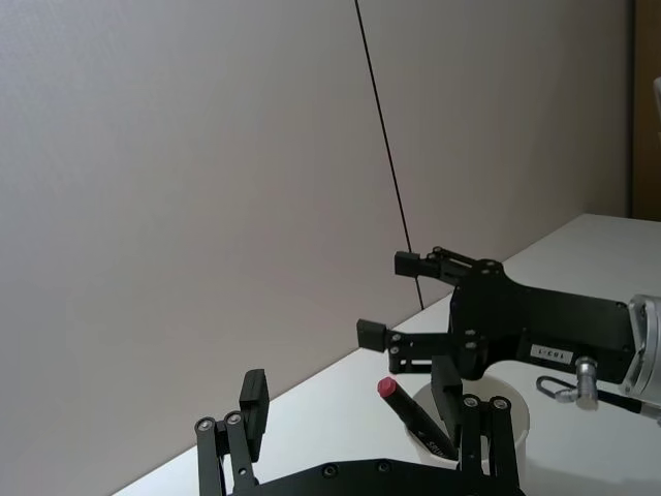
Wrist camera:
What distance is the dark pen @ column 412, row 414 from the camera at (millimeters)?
279 mm
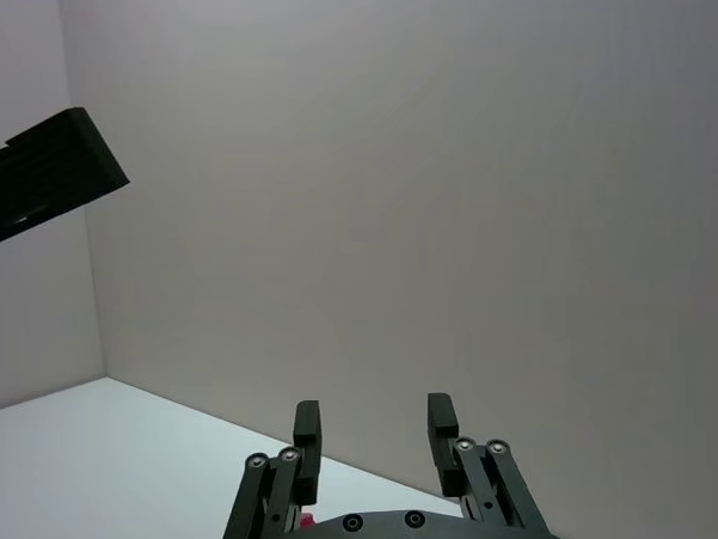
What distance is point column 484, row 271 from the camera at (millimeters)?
435 mm
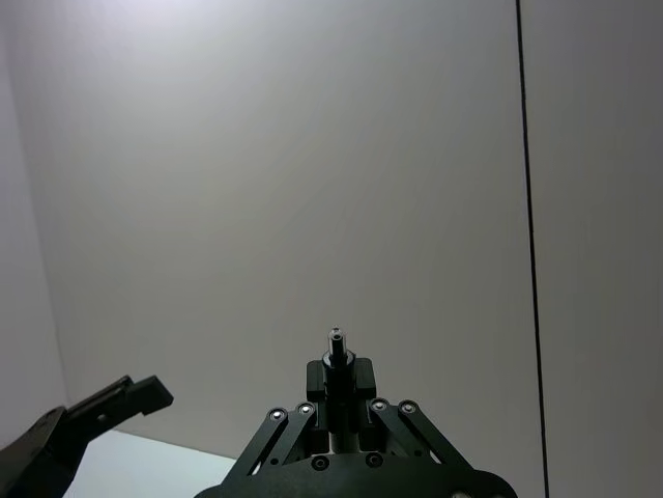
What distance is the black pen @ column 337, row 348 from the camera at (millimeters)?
155 mm
